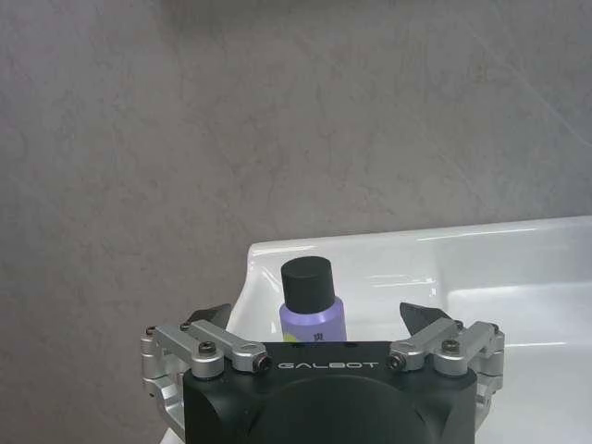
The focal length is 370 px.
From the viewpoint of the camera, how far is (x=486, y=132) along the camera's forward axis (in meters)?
0.380

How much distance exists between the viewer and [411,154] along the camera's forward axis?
0.397 m

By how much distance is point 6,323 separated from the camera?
0.549m

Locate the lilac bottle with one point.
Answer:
[314, 319]

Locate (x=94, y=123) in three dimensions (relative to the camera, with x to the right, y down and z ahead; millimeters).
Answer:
(-241, -122, 429)

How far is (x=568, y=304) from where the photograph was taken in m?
0.362

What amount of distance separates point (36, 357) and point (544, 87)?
30.27 inches

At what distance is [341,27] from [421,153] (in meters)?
0.154

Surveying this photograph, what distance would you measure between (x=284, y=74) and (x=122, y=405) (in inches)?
21.97

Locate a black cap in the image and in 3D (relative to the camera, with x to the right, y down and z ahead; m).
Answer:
(307, 282), at (0.006, 0.035, 0.228)

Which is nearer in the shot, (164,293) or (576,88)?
(576,88)

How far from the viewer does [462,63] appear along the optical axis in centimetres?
36.2

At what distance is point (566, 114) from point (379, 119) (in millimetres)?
186

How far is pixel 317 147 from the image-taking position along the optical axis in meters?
0.407

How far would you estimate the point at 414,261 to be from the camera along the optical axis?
40.0cm

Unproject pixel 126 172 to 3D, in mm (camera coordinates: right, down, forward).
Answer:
(-210, -66, 445)

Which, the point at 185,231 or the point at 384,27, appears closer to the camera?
the point at 384,27

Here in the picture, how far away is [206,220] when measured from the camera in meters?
0.453
